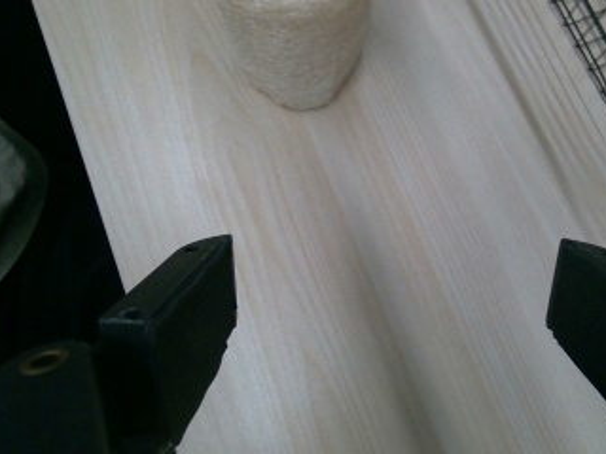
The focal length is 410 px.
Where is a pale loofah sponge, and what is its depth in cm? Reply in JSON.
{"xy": [298, 36], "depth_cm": 14.5}
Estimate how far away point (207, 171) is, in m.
0.20
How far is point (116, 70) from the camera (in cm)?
20.8
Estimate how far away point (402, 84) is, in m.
0.20
